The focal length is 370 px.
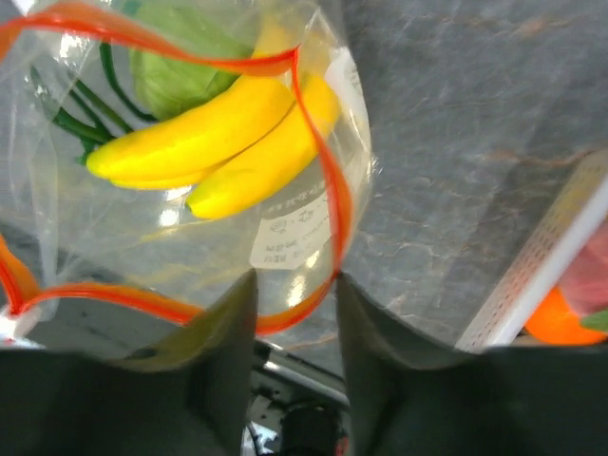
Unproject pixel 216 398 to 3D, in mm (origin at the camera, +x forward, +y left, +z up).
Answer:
(93, 22, -42)

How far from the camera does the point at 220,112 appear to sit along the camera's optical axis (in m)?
0.216

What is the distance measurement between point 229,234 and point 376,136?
0.167 m

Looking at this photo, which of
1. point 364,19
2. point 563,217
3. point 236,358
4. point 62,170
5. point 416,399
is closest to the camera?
point 416,399

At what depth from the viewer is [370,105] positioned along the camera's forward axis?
31.7 centimetres

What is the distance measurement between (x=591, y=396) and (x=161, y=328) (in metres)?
0.430

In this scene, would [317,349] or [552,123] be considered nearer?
[552,123]

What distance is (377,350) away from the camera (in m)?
0.085

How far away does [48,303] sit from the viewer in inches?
16.33

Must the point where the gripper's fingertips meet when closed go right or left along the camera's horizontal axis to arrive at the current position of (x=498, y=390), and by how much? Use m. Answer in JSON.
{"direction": "right", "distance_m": 0.025}

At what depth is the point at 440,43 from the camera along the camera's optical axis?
29.6 cm

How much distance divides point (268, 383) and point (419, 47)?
36.4 cm

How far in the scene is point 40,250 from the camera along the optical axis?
39.8cm

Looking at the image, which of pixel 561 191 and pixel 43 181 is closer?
pixel 561 191

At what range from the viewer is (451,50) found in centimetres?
29.7

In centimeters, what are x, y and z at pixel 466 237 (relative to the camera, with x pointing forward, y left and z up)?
(34.2, -15.2, -0.8)

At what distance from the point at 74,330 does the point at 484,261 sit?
1.464 feet

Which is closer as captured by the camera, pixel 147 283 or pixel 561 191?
pixel 561 191

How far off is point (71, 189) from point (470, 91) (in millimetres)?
384

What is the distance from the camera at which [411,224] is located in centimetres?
34.4

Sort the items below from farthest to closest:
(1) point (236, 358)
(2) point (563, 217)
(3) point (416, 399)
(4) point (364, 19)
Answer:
1. (4) point (364, 19)
2. (2) point (563, 217)
3. (1) point (236, 358)
4. (3) point (416, 399)

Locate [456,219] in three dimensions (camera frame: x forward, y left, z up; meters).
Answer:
(0.338, -0.141, 0.008)

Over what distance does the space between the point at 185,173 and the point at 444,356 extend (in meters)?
0.196

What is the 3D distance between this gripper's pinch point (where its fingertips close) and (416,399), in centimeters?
9.0

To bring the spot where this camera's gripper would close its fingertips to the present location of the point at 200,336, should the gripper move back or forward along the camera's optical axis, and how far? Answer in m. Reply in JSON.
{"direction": "back", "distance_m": 0.064}

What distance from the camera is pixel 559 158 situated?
0.312m

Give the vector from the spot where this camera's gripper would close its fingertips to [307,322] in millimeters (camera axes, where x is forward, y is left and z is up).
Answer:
(240, -7, -77)
